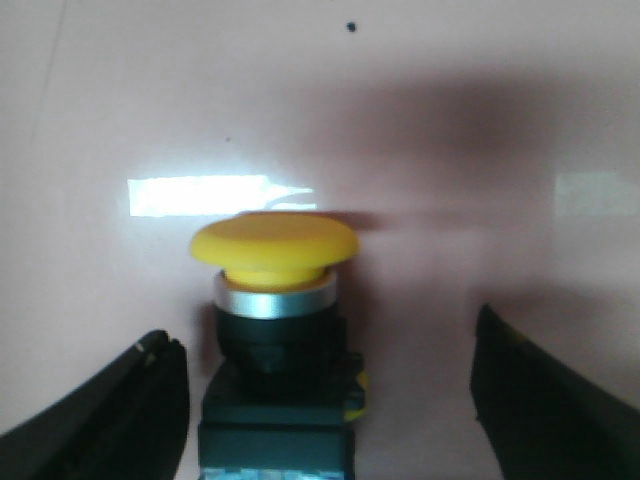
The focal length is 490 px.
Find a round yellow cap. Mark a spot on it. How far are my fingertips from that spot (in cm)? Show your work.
Where the fingertips would meet: pixel (329, 363), depth ≈ 11.7 cm
Round yellow cap: pixel (270, 250), depth ≈ 10.3 cm
Ahead = object depth - fingertip depth = 10.3 - 11.7 = -1.4 cm
Right of the fingertips ≈ -1.3 cm
Down from the fingertips ≈ -2.7 cm
Distance = √(ahead² + right² + down²) = √((-1.4)² + (-1.3)² + (-2.7)²) = 3.3 cm
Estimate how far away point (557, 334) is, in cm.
13.8
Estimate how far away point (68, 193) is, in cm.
14.0
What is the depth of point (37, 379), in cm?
14.8
